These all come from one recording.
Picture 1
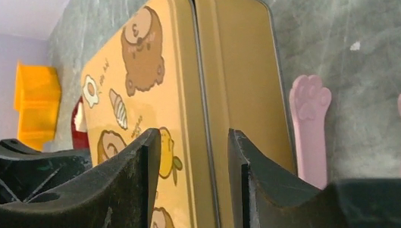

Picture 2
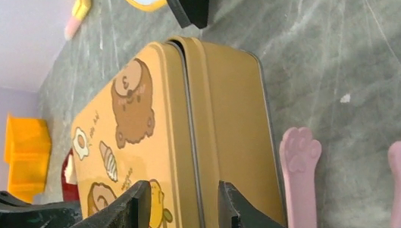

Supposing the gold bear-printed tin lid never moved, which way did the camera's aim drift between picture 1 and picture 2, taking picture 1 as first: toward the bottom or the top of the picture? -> the top
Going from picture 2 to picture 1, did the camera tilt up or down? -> down
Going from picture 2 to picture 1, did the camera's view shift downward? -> yes
